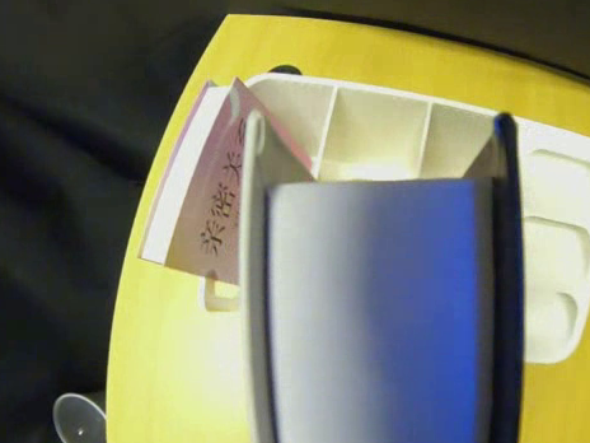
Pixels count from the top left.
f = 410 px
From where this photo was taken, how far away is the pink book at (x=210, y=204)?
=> It's roughly 0.302 m from the lens.
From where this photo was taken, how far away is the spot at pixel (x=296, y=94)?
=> It's roughly 0.356 m from the lens.
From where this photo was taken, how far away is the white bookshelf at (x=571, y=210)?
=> It's roughly 0.305 m from the lens.
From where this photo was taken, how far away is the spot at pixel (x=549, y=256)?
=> It's roughly 0.315 m from the lens.
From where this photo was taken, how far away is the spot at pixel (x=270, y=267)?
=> It's roughly 0.072 m from the lens.
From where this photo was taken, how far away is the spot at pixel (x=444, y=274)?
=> It's roughly 0.063 m from the lens.
